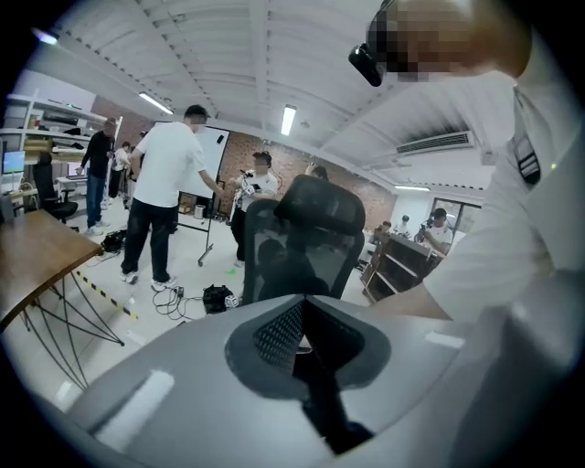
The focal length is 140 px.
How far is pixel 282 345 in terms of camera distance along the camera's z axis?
0.246ft

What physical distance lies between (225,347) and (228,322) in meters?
0.020

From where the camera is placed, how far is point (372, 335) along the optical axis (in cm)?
5.2

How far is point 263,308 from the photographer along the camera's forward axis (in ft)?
0.264

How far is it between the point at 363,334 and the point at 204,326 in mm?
83

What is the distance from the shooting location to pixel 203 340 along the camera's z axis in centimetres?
4.8

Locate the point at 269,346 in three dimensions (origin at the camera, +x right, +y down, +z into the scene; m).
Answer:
(-0.014, 0.067, 0.064)

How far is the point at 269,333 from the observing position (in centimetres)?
6.6

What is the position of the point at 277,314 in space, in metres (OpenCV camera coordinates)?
(-0.010, 0.050, 0.074)

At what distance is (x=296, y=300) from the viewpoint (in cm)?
9.2

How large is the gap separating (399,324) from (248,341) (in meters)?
0.079

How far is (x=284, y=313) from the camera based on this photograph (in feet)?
0.259

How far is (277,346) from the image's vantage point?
71 millimetres

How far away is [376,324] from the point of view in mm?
59

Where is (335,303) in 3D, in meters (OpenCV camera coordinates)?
(0.028, 0.051, 0.086)
